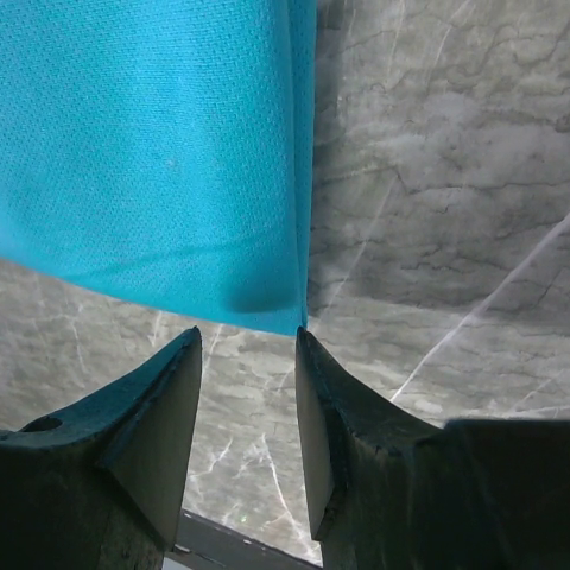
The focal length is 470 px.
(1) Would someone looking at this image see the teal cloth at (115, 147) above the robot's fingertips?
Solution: Yes.
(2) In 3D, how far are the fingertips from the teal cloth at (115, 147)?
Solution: About 7 centimeters straight-line.
